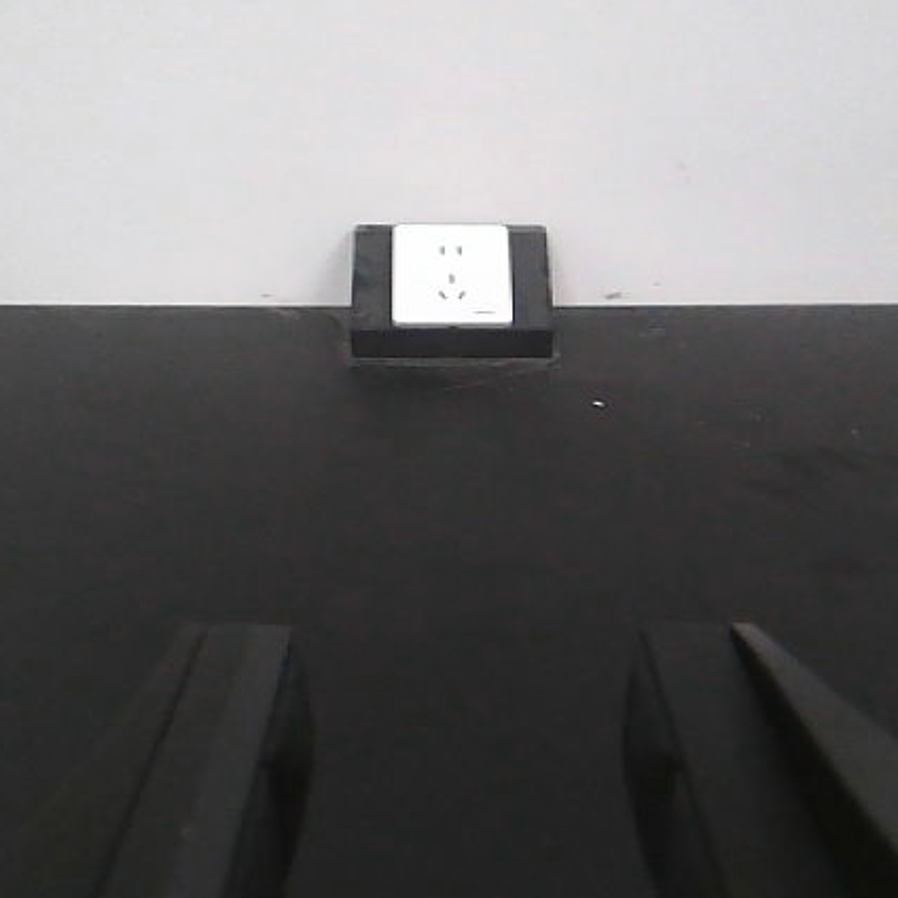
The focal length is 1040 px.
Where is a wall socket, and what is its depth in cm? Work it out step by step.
Location: (450, 270)
Edge pixels: (392, 275), (511, 275)
Size in the image = 511 - 392 = 119 px
Real size ≈ 8.6 cm
Distance = focal length × real size / size in the image = 1040 × 8.6 / 119 = 75.2 cm
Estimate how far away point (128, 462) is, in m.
0.639
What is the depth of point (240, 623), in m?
0.518
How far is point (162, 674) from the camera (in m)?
0.106
